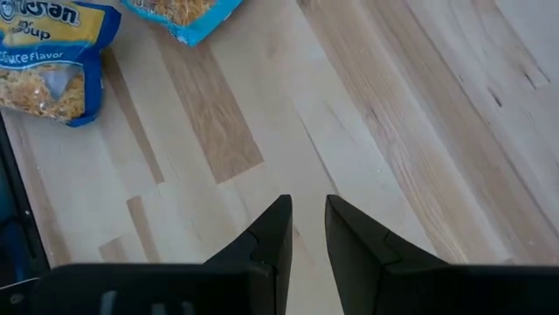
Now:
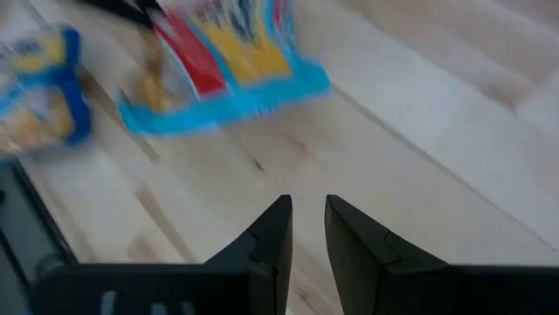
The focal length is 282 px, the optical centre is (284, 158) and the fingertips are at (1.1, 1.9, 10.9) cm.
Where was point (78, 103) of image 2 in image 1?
[94, 89]
